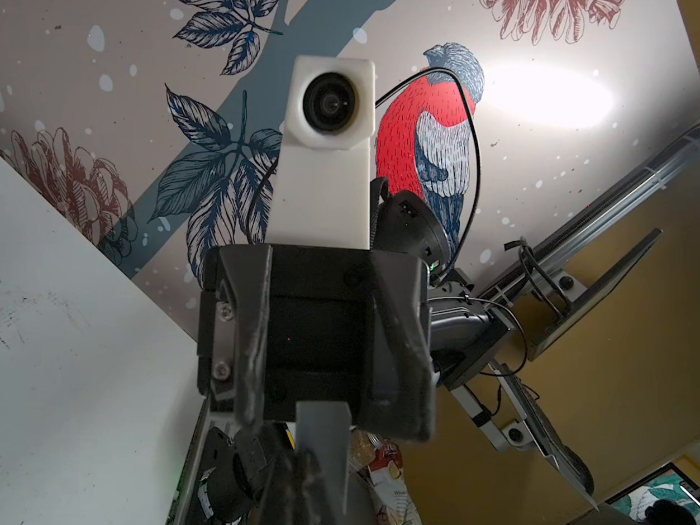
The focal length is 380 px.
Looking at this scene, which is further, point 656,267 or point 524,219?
point 656,267

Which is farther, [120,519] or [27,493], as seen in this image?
[120,519]

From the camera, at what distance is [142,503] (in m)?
0.395

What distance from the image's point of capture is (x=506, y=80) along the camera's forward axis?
64.3 cm

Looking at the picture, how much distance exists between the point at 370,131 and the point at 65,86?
65.1cm

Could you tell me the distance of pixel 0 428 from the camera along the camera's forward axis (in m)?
0.314

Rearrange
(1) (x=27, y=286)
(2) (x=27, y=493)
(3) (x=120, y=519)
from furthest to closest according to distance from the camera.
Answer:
(1) (x=27, y=286) → (3) (x=120, y=519) → (2) (x=27, y=493)

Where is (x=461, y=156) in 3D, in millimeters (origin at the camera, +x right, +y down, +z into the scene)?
(184, -171, 681)

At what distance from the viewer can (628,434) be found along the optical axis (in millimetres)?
1059

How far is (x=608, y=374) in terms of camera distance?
0.989 m

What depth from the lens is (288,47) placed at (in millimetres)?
569

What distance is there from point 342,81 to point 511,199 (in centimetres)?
65.4

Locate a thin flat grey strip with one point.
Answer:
(322, 433)

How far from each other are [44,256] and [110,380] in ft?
0.643

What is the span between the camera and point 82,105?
0.559m

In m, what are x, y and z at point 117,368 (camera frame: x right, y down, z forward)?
(-0.317, 0.134, 0.474)

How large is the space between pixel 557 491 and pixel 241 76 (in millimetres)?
1204

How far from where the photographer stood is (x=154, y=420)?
48.0 centimetres
